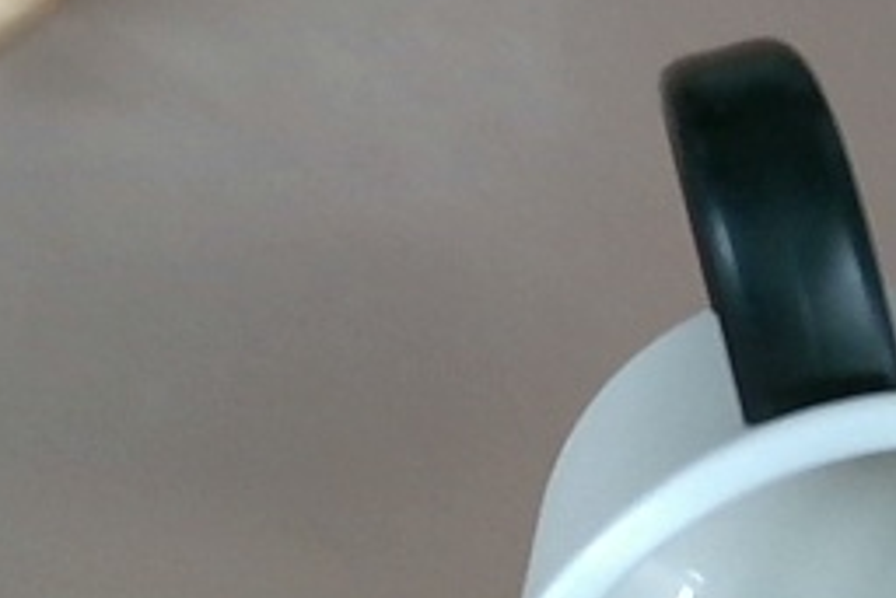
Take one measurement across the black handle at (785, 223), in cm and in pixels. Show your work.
Physical size ≈ 1.5 cm
Edge pixels: (699, 246), (859, 205)
Apparent size = sqrt((859 - 699)^2 + (246 - 205)^2) = 165 px
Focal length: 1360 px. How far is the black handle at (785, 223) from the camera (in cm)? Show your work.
Distance = focal length * physical size / apparent size = 1360 * 1.5 / 165 = 12.4 cm
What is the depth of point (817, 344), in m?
0.123
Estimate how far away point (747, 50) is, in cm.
13.3
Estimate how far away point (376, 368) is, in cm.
48.9
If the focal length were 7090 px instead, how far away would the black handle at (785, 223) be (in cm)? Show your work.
Distance = focal length * physical size / apparent size = 7090 * 1.5 / 165 = 64.5 cm
